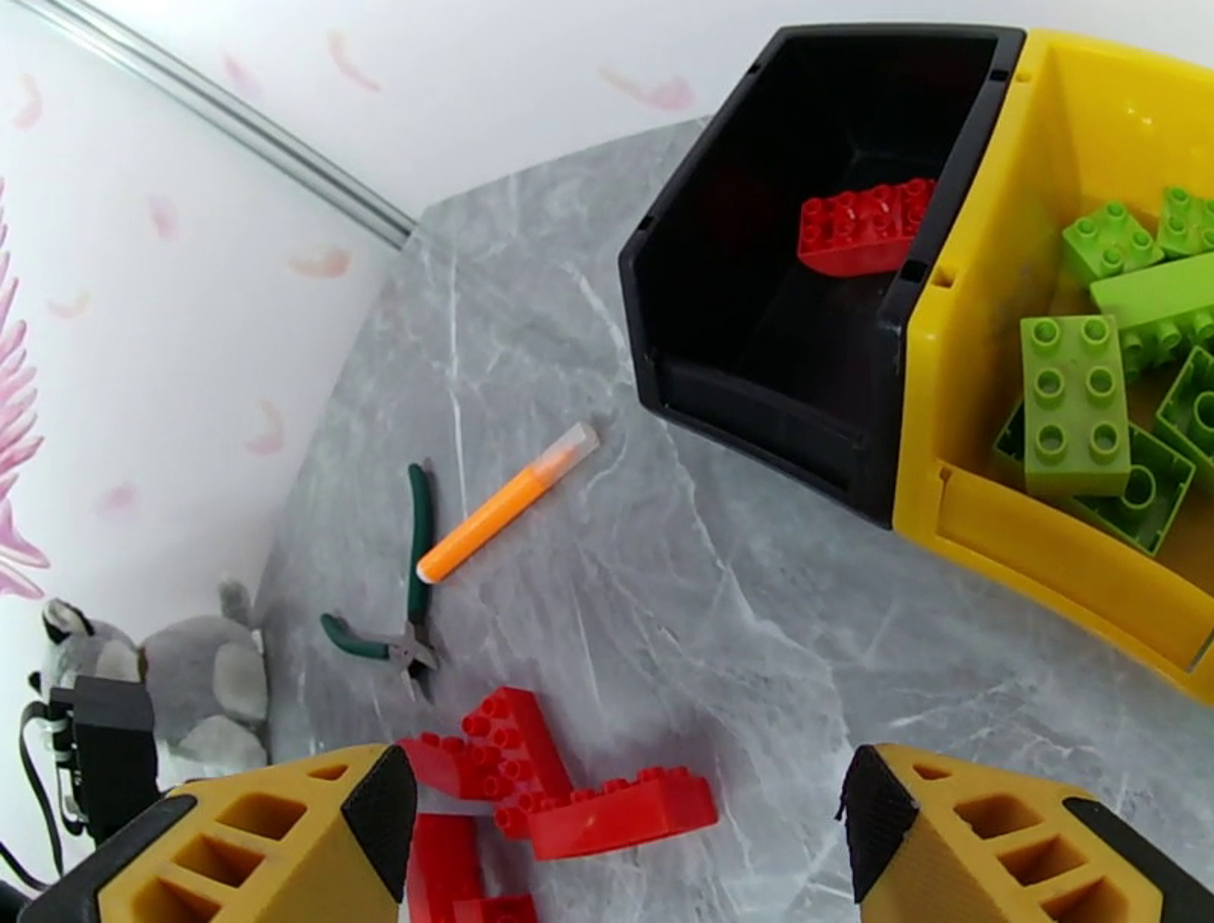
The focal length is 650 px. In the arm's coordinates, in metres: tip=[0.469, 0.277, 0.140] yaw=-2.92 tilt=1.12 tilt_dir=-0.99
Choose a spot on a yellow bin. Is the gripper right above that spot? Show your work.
Yellow bin: at (1102, 120)
Where the gripper would land: (865, 775)
Offset right in the picture ~ 0.158 m
Offset up in the picture ~ 0.178 m
Picture right, in the arm's axes = (cos(yaw), sin(yaw)) = (cos(-2.92), sin(-2.92)) = (-0.976, -0.220)
Picture up, in the arm's axes = (-sin(yaw), cos(yaw)) = (0.220, -0.976)
Move = offset right * picture right + offset up * picture up = 0.158 * (-0.976, -0.220) + 0.178 * (0.220, -0.976) = (-0.115, -0.208) m
New position = tip + move = (0.469, 0.277) + (-0.115, -0.208) = (0.354, 0.069) m
Distance to move = sqrt((-0.115)**2 + (-0.208)**2) = 0.238 m
Lined up (within 0.02 m)? 0.238 >= 0.02, so no
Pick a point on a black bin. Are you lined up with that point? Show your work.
Black bin: at (773, 357)
Where the gripper would land: (865, 775)
Offset right in the picture ~ -0.013 m
Offset up in the picture ~ 0.170 m
Picture right, in the arm's axes = (cos(yaw), sin(yaw)) = (cos(-2.92), sin(-2.92)) = (-0.976, -0.220)
Picture up, in the arm's axes = (-sin(yaw), cos(yaw)) = (0.220, -0.976)
Move = offset right * picture right + offset up * picture up = -0.013 * (-0.976, -0.220) + 0.170 * (0.220, -0.976) = (0.050, -0.163) m
New position = tip + move = (0.469, 0.277) + (0.050, -0.163) = (0.519, 0.114) m
Distance to move = sqrt(0.050**2 + (-0.163)**2) = 0.170 m
Lined up (within 0.02 m)? 0.170 >= 0.02, so no
